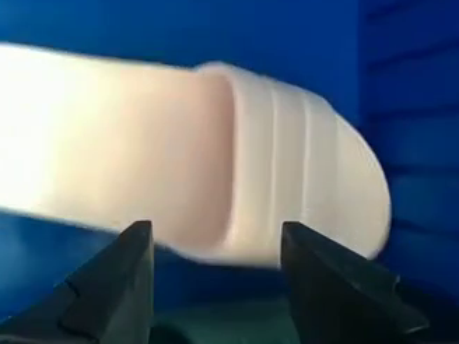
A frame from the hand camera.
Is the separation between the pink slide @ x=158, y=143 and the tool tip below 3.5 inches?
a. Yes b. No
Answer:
b. No
